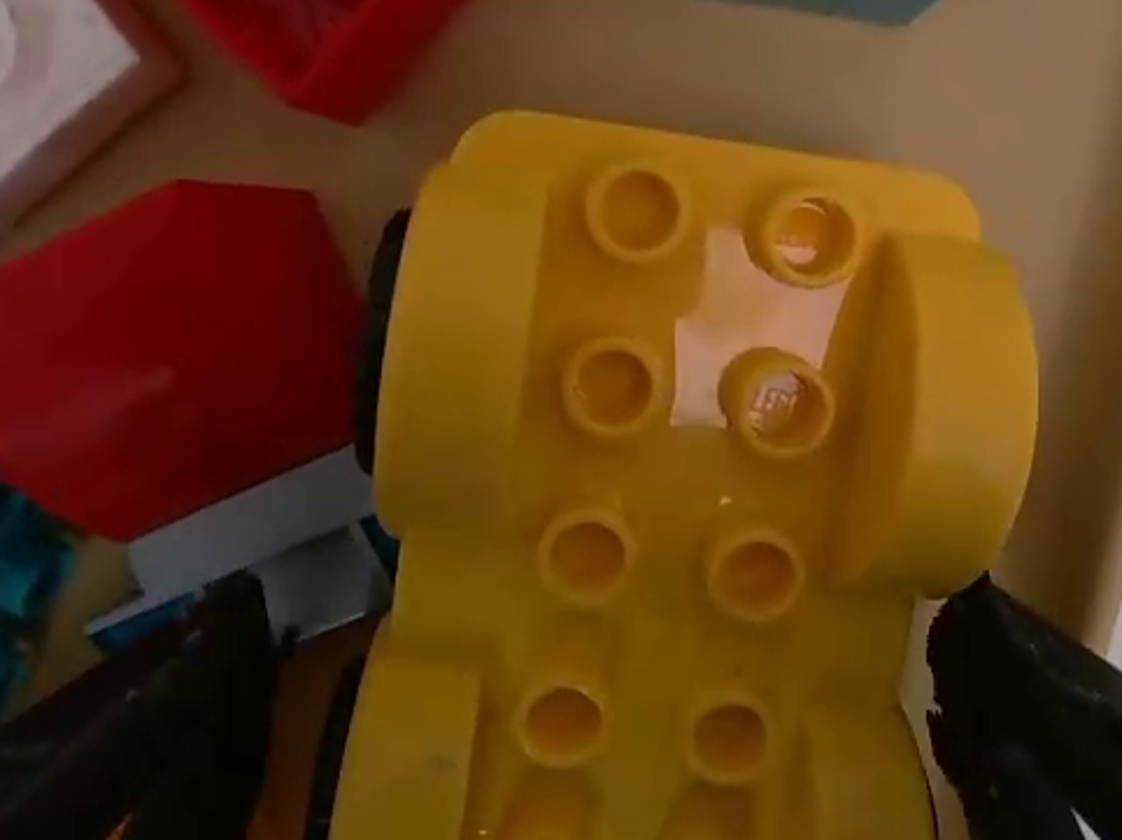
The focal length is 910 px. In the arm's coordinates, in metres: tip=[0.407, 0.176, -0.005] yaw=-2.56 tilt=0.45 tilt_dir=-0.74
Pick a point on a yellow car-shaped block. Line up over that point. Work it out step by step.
Yellow car-shaped block: pixel (687, 454)
Spot straight below the gripper: (597, 629)
Error right in the picture: about 0.009 m
Error up in the picture: about 0.023 m
Picture right, in the arm's axes = (cos(yaw), sin(yaw)) = (cos(-2.56), sin(-2.56)) = (-0.836, -0.549)
Picture up, in the arm's axes = (-sin(yaw), cos(yaw)) = (0.549, -0.836)
Move = error right * picture right + error up * picture up = 0.009 * (-0.836, -0.549) + 0.023 * (0.549, -0.836) = (0.005, -0.024) m
Goal = tip + move = (0.407, 0.176) + (0.005, -0.024) = (0.412, 0.152) m
Distance to move = sqrt(0.005^2 + (-0.024)^2) = 0.025 m
Lined up before moving (within 0.02 m)? 0.025 >= 0.02, so no
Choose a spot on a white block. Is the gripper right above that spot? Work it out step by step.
White block: pixel (1, 33)
Spot straight below the gripper: (597, 629)
Error right in the picture: about -0.064 m
Error up in the picture: about 0.063 m
Picture right, in the arm's axes = (cos(yaw), sin(yaw)) = (cos(-2.56), sin(-2.56)) = (-0.836, -0.549)
Picture up, in the arm's axes = (-sin(yaw), cos(yaw)) = (0.549, -0.836)
Move = error right * picture right + error up * picture up = -0.064 * (-0.836, -0.549) + 0.063 * (0.549, -0.836) = (0.088, -0.018) m
Goal = tip + move = (0.407, 0.176) + (0.088, -0.018) = (0.495, 0.158) m
Distance to move = sqrt(0.088^2 + (-0.018)^2) = 0.090 m
Lined up (within 0.02 m)? 0.090 >= 0.02, so no
